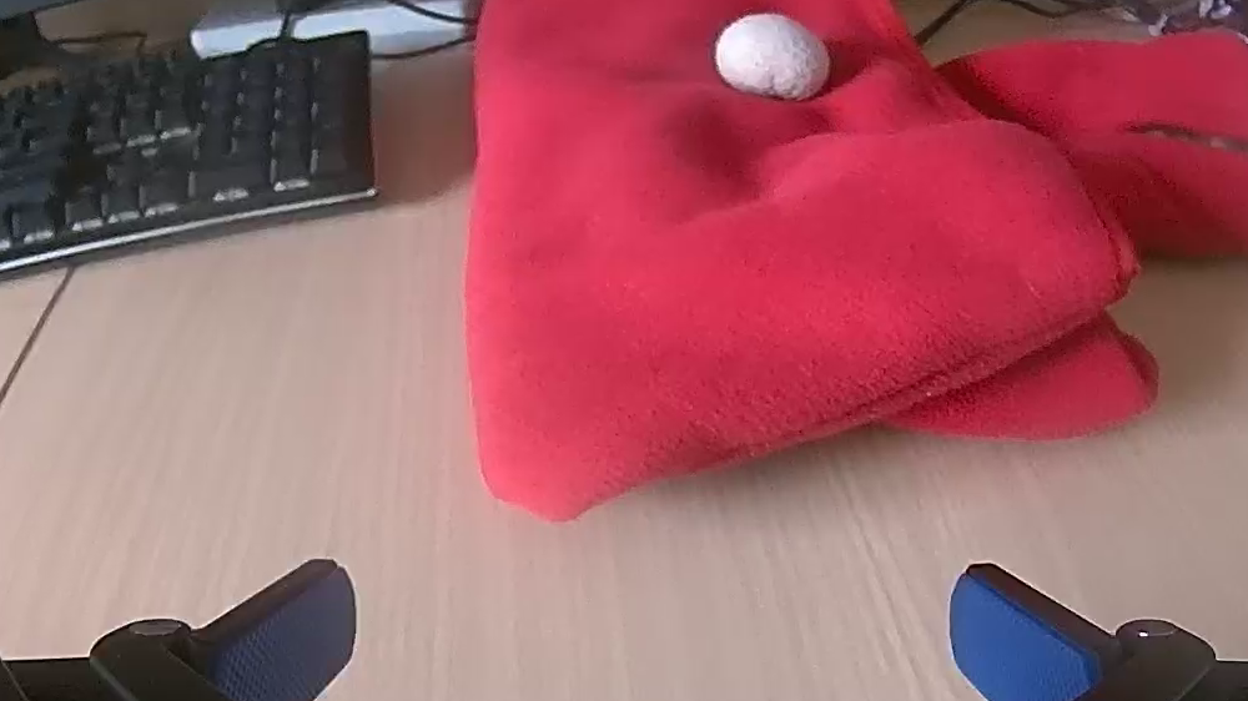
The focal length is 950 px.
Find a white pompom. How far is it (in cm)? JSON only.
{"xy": [768, 53], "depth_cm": 37.1}
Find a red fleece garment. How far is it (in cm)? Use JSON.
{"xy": [705, 272], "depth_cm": 25.9}
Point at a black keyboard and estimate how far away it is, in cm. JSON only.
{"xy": [109, 154], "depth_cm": 37.6}
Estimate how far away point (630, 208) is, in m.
0.29
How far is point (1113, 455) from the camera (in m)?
0.29
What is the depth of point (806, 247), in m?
0.26
